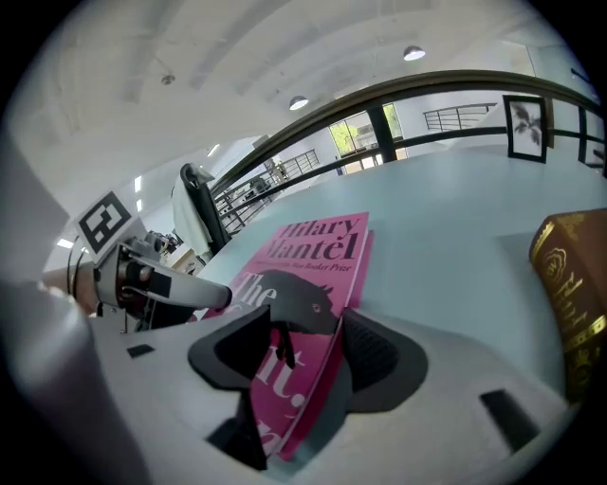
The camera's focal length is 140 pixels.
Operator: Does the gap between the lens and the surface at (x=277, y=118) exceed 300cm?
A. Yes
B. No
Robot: A
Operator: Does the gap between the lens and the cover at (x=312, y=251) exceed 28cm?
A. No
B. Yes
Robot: A
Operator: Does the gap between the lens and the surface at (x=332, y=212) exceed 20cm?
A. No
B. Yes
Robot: B
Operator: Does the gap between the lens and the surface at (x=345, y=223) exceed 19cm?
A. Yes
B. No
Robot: B
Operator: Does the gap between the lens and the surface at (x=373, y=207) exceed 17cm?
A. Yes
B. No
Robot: A
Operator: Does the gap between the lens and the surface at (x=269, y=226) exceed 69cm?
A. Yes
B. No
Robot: B
